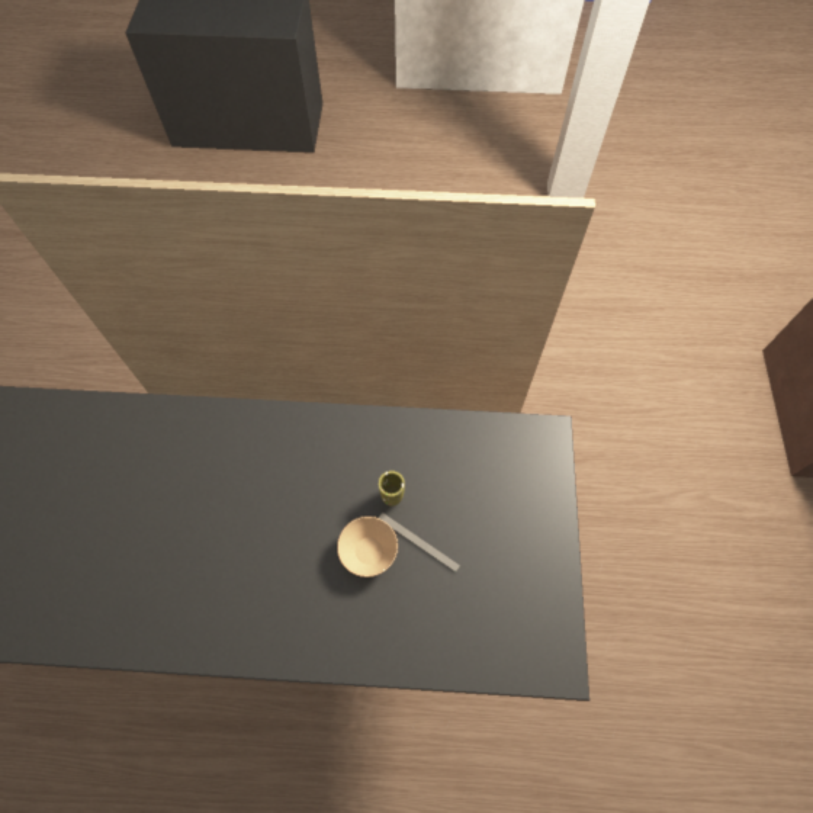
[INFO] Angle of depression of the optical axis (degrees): 63
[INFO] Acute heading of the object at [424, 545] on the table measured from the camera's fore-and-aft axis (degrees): 55
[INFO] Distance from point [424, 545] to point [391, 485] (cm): 12.4
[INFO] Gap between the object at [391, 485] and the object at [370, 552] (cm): 3.6
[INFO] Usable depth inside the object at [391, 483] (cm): 6.1
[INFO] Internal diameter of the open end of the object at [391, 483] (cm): 3.9
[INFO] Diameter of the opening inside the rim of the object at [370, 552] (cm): 10.0
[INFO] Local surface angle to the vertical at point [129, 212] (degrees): 0
